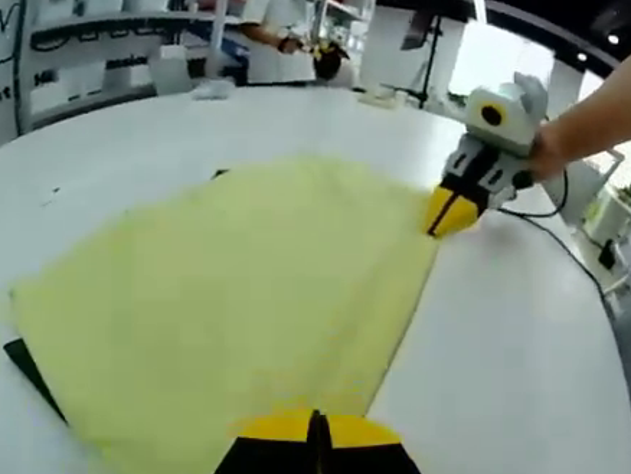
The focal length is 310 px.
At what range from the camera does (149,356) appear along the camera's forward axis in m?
0.119

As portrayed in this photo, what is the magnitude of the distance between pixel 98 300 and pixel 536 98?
0.387 m

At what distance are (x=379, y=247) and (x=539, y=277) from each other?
180mm

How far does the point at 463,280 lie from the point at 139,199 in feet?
0.936

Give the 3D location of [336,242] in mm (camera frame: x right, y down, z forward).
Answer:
(15, 4, 228)

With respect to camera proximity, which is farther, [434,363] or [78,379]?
[434,363]

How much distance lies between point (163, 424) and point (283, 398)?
0.173 feet

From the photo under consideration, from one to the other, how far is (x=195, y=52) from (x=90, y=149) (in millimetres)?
2481

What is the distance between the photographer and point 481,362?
5.91 inches

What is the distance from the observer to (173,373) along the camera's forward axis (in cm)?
11.5

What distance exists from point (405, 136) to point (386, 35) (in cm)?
497.2

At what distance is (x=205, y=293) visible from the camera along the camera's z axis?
0.161 metres

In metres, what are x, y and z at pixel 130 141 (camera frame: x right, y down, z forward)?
(-0.285, -0.156, 0.398)

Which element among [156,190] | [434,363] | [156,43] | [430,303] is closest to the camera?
[434,363]

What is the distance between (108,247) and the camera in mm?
179

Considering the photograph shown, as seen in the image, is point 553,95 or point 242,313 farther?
point 553,95

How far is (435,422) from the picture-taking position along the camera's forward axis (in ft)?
0.378

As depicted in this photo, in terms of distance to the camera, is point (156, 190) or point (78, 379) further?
point (156, 190)

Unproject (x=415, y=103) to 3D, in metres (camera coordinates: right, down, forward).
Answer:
(0.700, -0.981, 1.975)

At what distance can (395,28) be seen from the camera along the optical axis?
424.7cm

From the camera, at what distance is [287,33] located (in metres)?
1.242

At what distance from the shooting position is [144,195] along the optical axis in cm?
25.4

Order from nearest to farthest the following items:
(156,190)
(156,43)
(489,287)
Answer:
(489,287), (156,190), (156,43)
